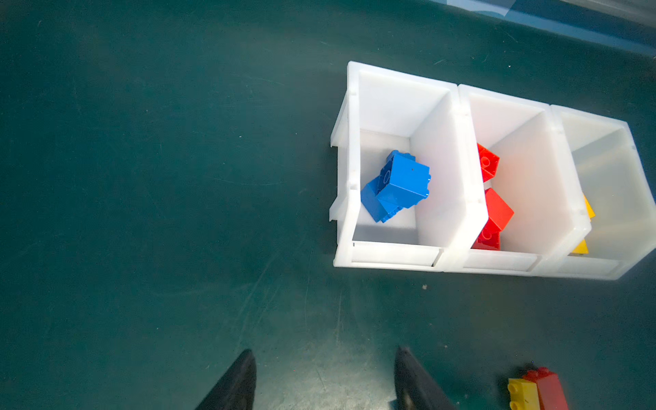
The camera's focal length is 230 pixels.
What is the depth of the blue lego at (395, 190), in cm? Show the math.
Real size: about 7.3 cm
Edges: (374, 219), (417, 163)
Size in pixels = sqrt((417 - 374)^2 + (219 - 163)^2) = 71 px
Distance from the camera = focal length * real size / size in pixels = 230 * 7.3 / 71 = 23.6 cm
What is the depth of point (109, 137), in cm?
23.7
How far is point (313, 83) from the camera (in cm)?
30.2
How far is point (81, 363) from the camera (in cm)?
19.0
